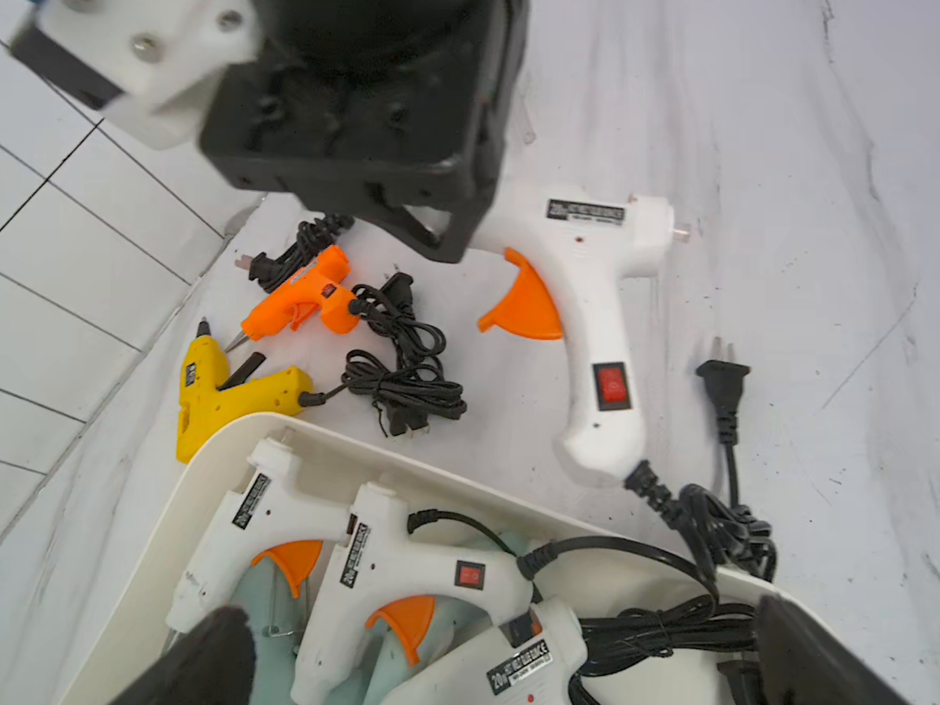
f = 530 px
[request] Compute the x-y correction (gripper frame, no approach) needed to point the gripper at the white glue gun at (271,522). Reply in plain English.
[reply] The in-plane displacement from the gripper axis to the white glue gun at (271,522) amounts to 11.6 centimetres to the left and 13.1 centimetres down.
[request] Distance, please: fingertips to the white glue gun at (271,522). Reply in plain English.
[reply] The separation between the fingertips and the white glue gun at (271,522) measures 22.9 centimetres.
